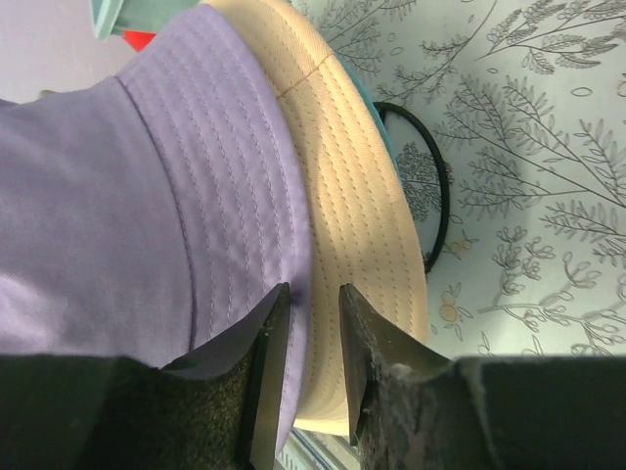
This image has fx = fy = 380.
> Roughly how far is the spot at (294,267) from the spot at (304,191) in the actual scene (mm)? Leave out the unit.
29
> Determine whether the spot at (45,339) is located at a distance greater than 60 mm from the camera. True or false?
True.
> Report the depth value at the spot at (496,74). Give it in mm. Leave out the unit.
204
